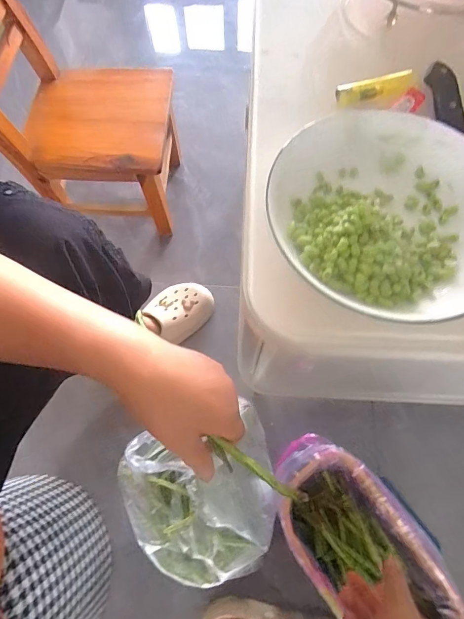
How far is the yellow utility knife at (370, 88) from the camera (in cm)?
34.6
